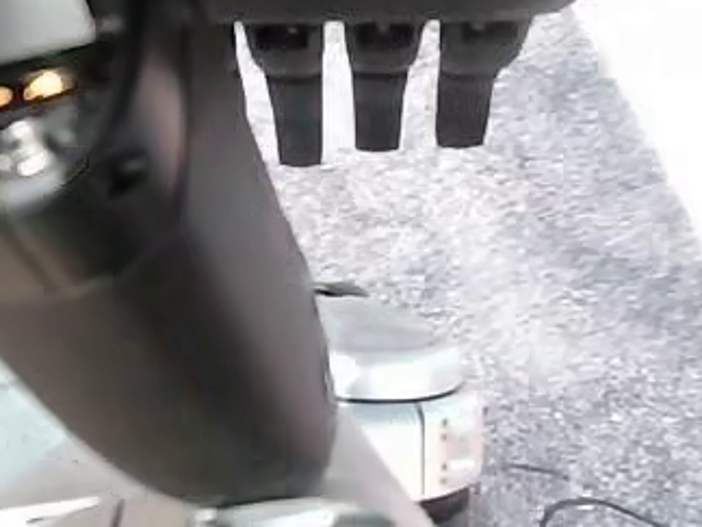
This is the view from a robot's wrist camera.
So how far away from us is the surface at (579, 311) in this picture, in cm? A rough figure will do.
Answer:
59 cm
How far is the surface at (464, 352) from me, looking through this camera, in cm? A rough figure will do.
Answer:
59 cm
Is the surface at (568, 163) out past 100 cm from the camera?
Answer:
no
